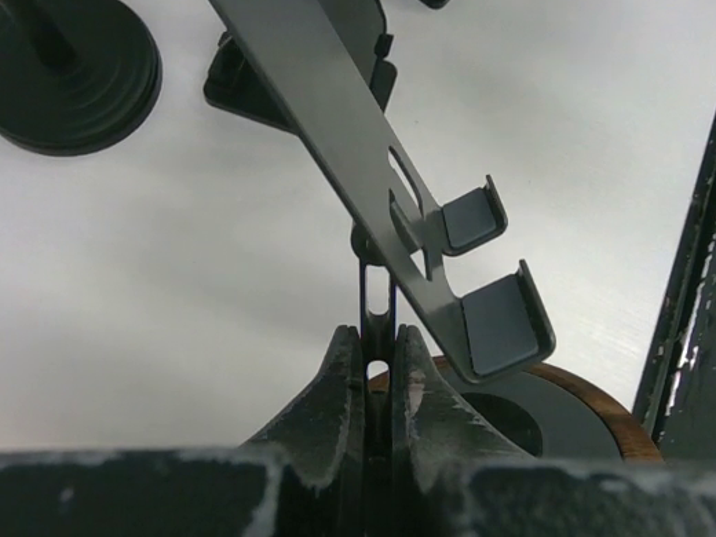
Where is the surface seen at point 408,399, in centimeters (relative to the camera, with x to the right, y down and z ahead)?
(0.8, 2.1, 9.5)

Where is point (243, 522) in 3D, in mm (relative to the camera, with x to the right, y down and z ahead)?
(-6, 14, 33)

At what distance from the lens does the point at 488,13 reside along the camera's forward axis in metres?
0.423

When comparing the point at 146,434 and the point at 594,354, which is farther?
the point at 594,354

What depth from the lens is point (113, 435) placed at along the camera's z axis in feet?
1.124

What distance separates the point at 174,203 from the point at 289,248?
76 millimetres

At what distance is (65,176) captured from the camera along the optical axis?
370 millimetres

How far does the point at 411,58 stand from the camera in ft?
1.343

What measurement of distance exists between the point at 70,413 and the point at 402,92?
0.285 m

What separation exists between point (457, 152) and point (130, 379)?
249 millimetres

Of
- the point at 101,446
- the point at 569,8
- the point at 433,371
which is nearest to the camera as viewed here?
the point at 433,371

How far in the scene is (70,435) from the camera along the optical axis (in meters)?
0.340

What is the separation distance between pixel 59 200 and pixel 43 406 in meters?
0.121

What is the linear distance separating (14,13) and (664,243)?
1.365ft

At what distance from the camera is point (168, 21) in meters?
0.398

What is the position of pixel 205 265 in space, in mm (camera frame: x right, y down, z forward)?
(-92, -2, 367)

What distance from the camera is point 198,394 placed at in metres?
0.351

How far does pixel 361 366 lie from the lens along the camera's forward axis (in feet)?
0.370

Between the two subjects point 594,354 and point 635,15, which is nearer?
point 594,354

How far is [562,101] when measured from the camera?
0.414 meters

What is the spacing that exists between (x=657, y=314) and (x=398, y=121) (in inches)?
8.54

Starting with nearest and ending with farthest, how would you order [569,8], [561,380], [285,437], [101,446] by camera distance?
[285,437]
[561,380]
[101,446]
[569,8]

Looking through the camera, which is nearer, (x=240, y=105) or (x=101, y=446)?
(x=101, y=446)
